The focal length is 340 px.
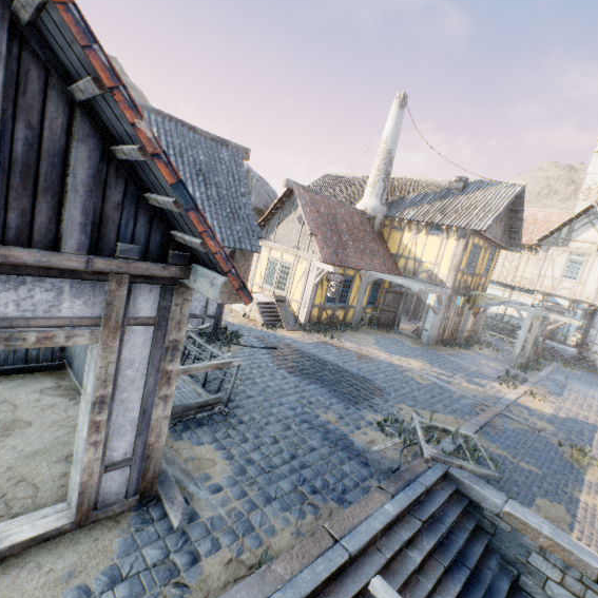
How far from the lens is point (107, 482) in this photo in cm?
400

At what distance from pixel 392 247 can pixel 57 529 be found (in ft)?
57.1

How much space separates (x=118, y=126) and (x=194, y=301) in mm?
7949

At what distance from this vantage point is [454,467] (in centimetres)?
670

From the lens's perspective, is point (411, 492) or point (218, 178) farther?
point (218, 178)

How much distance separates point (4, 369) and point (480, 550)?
29.5 ft

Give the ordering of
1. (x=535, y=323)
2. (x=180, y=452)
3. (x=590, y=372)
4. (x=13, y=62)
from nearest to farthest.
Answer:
(x=13, y=62), (x=180, y=452), (x=535, y=323), (x=590, y=372)

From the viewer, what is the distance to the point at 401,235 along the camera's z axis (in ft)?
59.0

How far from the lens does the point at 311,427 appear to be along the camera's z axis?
6949mm

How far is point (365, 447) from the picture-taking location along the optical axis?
6677mm

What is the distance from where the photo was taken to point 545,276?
72.3 ft

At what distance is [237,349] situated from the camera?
33.6 feet

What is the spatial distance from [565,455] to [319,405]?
256 inches

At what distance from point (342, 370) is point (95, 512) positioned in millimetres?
7521

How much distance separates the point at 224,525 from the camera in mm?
4299

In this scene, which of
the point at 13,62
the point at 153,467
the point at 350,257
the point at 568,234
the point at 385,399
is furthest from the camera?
the point at 568,234

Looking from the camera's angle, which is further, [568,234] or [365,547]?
[568,234]

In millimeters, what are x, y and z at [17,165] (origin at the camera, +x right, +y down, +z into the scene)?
(-2016, -965, 2484)

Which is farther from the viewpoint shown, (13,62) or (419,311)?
(419,311)

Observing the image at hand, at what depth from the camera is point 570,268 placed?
21.1 metres

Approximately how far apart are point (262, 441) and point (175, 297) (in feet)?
11.5

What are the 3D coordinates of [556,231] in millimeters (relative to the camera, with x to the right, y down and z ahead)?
(17154, -4520, 21854)

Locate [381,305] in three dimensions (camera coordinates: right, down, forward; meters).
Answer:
(4.34, 0.31, 17.57)
